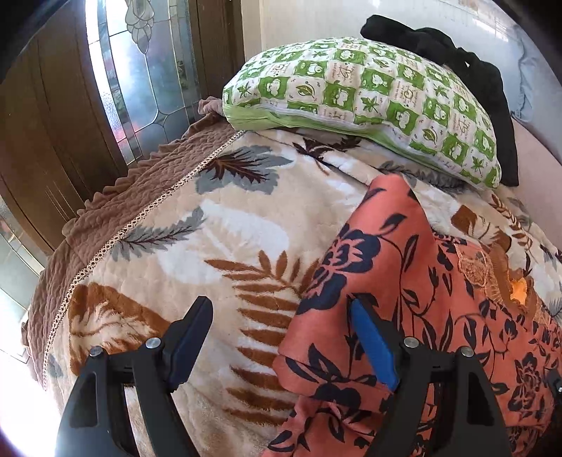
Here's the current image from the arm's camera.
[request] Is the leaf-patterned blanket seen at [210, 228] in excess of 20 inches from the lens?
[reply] No.
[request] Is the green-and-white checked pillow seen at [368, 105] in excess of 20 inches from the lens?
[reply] No.
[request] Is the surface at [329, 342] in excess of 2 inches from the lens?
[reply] Yes.
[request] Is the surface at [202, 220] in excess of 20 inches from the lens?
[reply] No.
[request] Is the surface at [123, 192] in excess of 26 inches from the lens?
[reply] No.
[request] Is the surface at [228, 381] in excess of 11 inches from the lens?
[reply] No.
